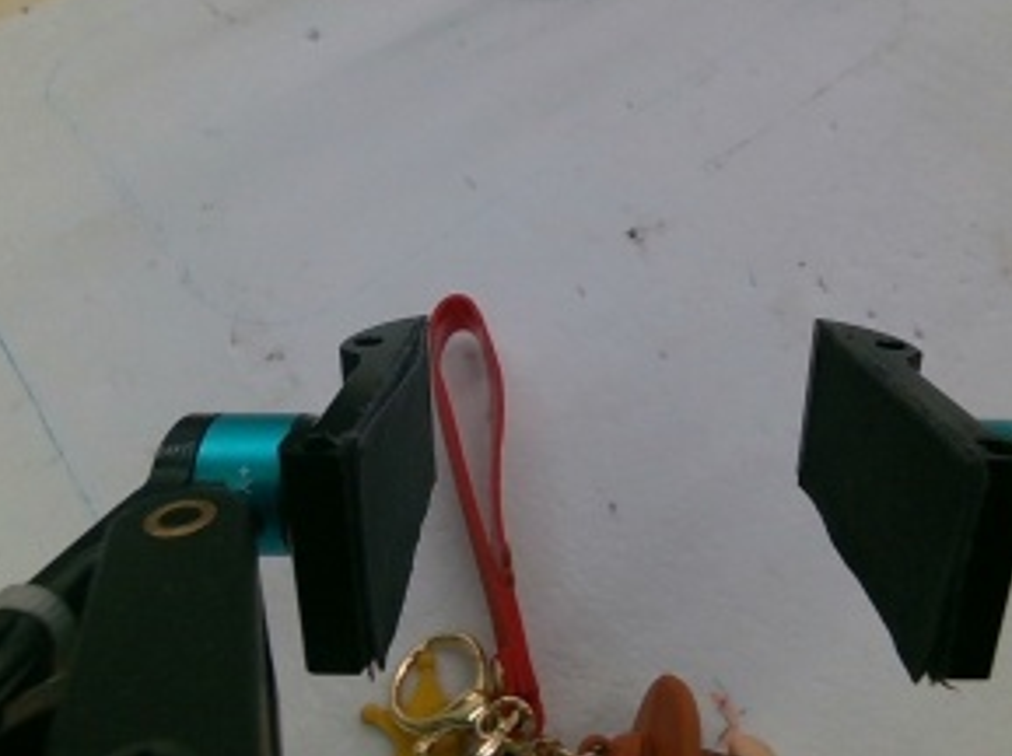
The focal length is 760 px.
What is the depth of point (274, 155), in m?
0.261
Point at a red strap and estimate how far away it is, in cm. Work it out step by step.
Position in the image: (456, 313)
Endpoints: (456, 295), (506, 691)
Apparent size = √((506 − 456)² + (691 − 295)²) = 399 px
Real size ≈ 10.4 cm
Distance from the camera = focal length × real size ÷ apparent size = 760 × 10.4 ÷ 399 = 19.8 cm
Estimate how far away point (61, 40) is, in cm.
29.5
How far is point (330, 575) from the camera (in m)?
0.074
